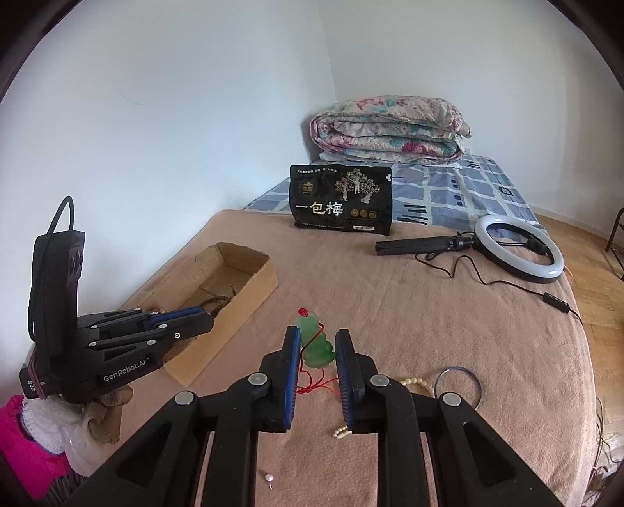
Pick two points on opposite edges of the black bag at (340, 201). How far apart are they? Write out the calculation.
Physical size ≈ 15.1 cm
Opposite edges: (339, 231), (342, 164)
Size in the image = √((342 − 339)² + (231 − 164)²) = 67 px
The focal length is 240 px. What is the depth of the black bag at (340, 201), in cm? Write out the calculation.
Depth = focal length × physical size ÷ size in the image = 240 × 15.1 ÷ 67 = 54.1 cm
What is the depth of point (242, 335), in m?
0.362
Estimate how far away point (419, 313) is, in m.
0.343
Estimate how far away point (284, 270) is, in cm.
47.3
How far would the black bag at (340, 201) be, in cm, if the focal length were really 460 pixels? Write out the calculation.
Depth = focal length × physical size ÷ size in the image = 460 × 15.1 ÷ 67 = 103.7 cm
